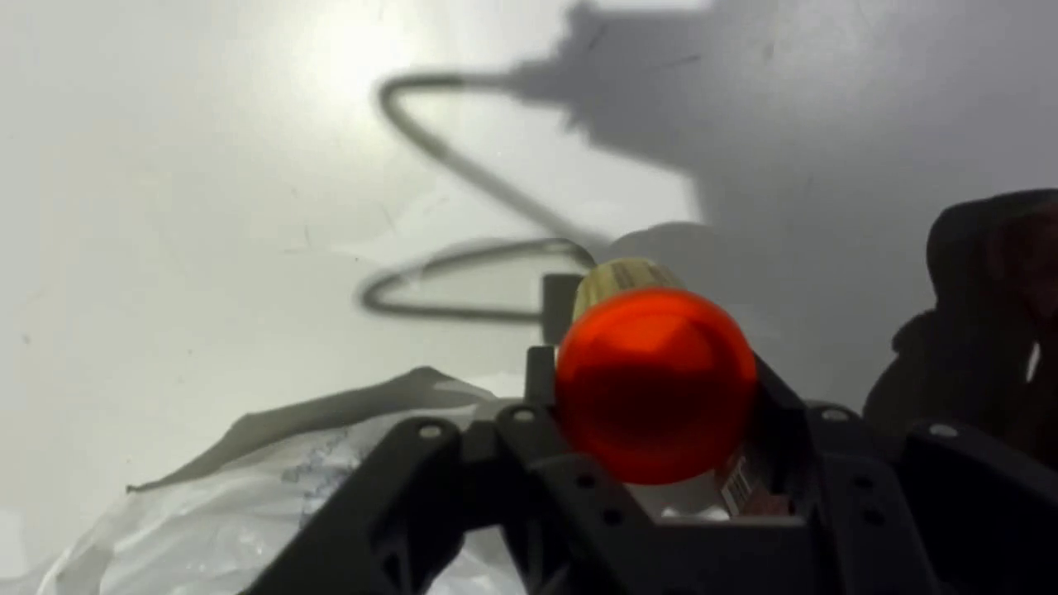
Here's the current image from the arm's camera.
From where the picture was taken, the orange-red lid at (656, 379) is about 14.6 cm away.
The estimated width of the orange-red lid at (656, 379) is 4.8 cm.
